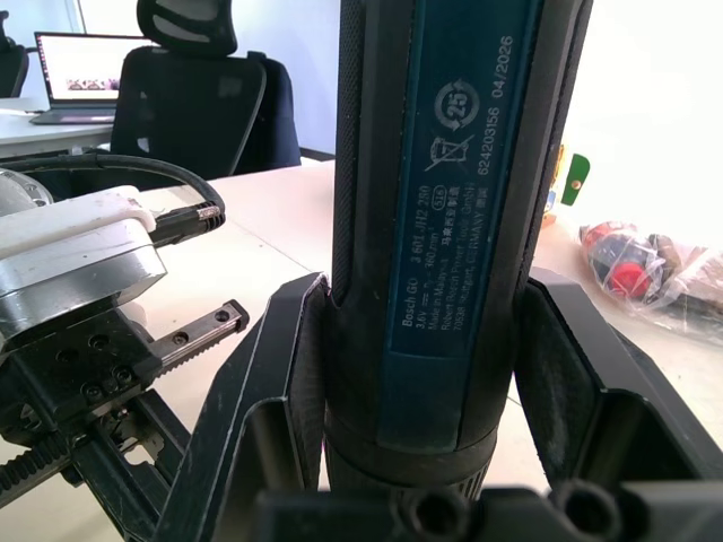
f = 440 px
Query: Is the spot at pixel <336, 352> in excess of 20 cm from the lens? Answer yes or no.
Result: No
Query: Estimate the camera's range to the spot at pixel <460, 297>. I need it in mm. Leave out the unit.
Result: 71
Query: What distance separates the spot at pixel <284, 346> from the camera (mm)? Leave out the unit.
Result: 70
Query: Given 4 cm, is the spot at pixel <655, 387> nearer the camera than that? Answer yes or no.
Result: No
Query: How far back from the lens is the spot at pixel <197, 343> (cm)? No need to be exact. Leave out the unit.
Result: 17
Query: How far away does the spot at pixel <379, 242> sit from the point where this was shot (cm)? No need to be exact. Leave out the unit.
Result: 7
